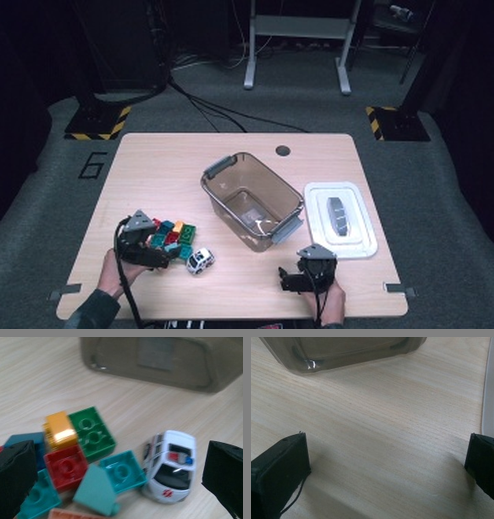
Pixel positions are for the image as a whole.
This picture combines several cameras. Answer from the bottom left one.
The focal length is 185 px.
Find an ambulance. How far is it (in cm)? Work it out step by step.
Location: (171, 466)
Edge pixels: (169, 430), (169, 503)
Apparent size = 503 − 430 = 73 px
Actual size ≈ 6.5 cm
Distance from the camera = focal length × actual size ÷ apparent size = 185 × 6.5 ÷ 73 = 16.5 cm
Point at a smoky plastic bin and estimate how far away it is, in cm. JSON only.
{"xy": [173, 359], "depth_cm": 20.4}
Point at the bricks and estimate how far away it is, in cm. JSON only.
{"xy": [69, 464], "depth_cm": 16.1}
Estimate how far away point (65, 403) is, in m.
0.216
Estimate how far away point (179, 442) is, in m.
0.160
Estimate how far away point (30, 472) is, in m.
0.084
